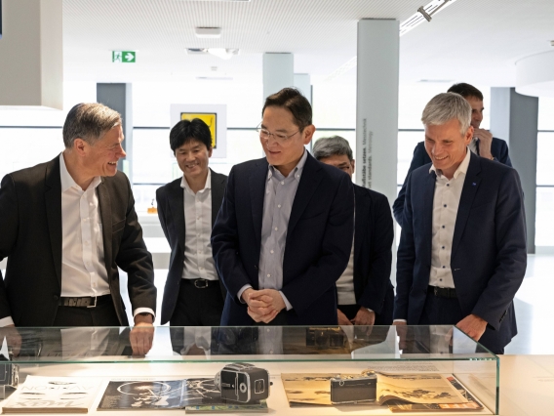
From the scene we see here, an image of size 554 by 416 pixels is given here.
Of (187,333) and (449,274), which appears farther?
(449,274)

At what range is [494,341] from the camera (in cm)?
336

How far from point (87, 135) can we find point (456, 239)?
1.75 m

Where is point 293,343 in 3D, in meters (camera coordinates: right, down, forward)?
(0.05, 0.43, 2.24)

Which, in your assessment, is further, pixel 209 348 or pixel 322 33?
pixel 322 33

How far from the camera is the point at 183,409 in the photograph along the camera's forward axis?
2.09 m

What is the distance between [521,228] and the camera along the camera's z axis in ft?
10.8

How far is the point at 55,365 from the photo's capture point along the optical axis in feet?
7.07

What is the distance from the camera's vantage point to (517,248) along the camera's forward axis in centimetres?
322

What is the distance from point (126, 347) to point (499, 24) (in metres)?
8.61

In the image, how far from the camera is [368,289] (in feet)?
12.1

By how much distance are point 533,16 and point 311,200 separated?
6955 millimetres

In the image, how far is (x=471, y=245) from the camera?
129 inches

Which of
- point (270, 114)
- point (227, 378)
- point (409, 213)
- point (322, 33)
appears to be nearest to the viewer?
point (227, 378)

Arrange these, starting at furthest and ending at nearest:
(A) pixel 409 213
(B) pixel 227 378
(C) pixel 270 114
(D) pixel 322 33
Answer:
(D) pixel 322 33
(A) pixel 409 213
(C) pixel 270 114
(B) pixel 227 378

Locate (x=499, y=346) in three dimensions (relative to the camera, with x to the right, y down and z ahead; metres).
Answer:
(1.08, 0.67, 3.39)

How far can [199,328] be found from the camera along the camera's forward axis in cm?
243

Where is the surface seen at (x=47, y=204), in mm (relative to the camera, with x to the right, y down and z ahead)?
(-1005, -15, 3070)

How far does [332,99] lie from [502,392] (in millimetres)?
16039

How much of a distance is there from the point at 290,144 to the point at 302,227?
14.9 inches

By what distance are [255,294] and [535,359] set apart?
121cm

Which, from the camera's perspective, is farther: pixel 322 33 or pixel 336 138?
pixel 322 33

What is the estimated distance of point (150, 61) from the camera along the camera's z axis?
43.9 ft
